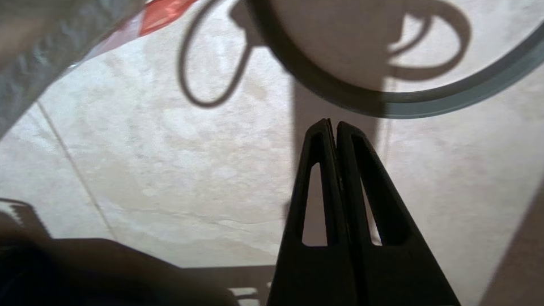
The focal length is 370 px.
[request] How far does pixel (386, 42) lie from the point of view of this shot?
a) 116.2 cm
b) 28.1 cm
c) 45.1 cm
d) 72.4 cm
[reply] b)
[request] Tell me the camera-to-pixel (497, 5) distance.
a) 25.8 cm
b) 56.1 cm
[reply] a)
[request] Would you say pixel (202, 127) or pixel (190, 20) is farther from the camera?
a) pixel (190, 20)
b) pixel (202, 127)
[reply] b)
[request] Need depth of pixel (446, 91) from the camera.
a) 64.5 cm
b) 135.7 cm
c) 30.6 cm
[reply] c)
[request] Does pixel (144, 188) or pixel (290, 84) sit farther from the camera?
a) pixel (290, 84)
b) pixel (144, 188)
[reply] b)
